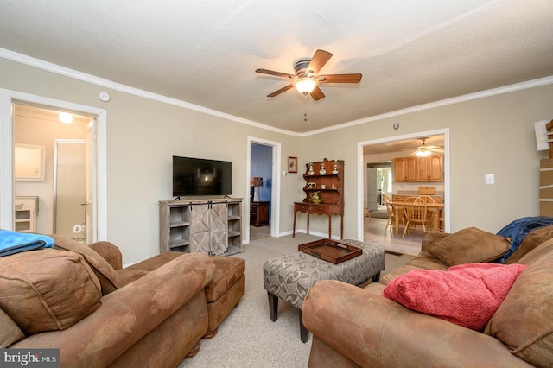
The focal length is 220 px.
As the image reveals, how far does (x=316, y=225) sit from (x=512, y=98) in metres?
3.70

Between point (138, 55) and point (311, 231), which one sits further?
point (311, 231)

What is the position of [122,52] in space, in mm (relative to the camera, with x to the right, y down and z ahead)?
(-1497, -1279, 2160)

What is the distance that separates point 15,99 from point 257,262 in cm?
328

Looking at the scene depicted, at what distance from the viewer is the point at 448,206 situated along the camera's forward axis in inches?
129

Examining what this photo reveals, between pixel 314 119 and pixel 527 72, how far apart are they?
2.73m

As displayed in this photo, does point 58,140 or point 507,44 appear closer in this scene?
point 507,44

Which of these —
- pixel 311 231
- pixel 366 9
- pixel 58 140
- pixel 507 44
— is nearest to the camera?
pixel 366 9

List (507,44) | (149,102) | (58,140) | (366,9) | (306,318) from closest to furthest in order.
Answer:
(306,318), (366,9), (507,44), (149,102), (58,140)

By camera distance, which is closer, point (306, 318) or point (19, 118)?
point (306, 318)

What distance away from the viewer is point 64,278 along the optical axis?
0.75 metres

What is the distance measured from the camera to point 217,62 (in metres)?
2.32

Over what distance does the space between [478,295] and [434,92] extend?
10.1 ft

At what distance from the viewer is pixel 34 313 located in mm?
698

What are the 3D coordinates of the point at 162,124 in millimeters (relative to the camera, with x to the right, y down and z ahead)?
(-1674, -872, 3277)

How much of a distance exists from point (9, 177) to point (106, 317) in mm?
2495

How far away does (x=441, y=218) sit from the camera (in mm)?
5105

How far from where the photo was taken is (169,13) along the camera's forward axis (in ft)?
5.50

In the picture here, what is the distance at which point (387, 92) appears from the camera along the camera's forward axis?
3.03 meters

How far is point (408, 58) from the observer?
87.2 inches

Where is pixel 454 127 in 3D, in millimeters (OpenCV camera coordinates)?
(2592, -822, 3232)

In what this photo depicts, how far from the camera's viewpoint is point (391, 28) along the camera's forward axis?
181 cm

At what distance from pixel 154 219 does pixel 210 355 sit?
7.34ft
